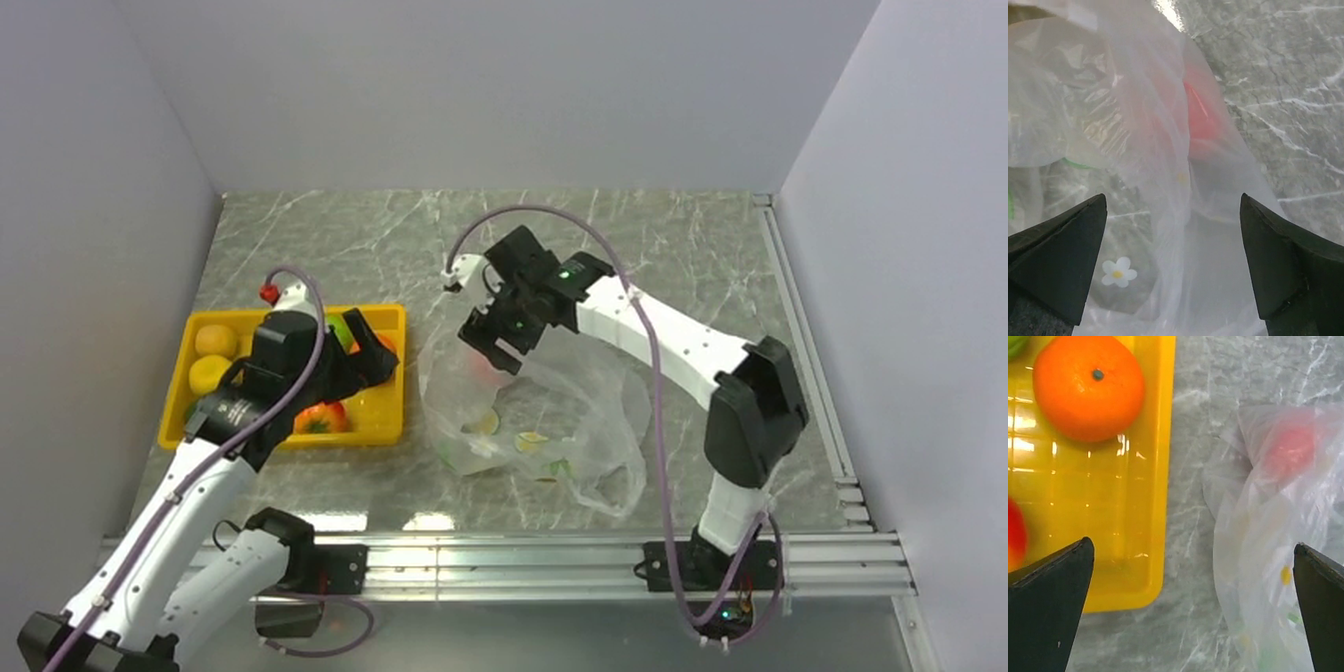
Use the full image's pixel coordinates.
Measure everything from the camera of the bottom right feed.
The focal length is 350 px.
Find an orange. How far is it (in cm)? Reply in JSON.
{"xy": [1089, 384], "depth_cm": 22.1}
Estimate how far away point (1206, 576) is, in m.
0.350
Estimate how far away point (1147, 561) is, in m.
0.263
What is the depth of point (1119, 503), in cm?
30.3
